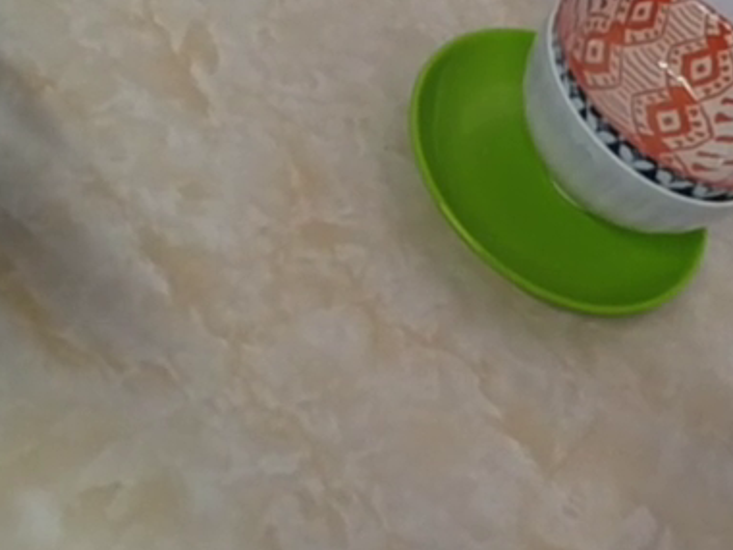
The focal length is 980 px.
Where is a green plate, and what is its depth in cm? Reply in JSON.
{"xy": [577, 261], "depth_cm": 42.4}
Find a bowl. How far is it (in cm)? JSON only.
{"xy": [676, 82], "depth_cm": 45.7}
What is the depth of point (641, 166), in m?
0.37
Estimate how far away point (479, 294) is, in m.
0.40
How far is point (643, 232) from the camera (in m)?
0.45
